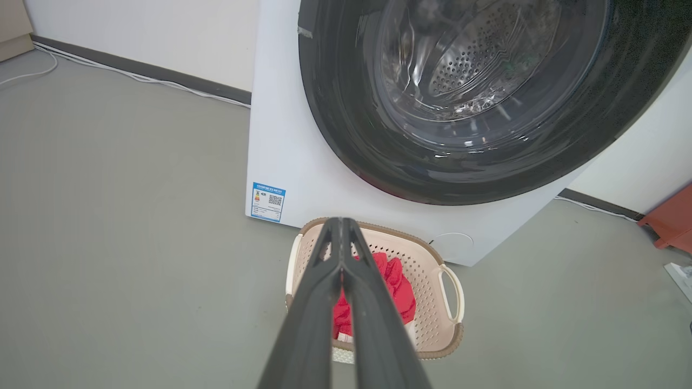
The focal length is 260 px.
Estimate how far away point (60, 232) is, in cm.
49.7
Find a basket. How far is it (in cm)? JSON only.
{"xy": [438, 328], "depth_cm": 45.6}
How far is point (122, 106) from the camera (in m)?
0.81
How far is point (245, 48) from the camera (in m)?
0.91
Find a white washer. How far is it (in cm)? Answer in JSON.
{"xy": [304, 188], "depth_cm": 53.4}
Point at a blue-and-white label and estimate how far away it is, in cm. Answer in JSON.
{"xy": [267, 195], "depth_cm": 55.2}
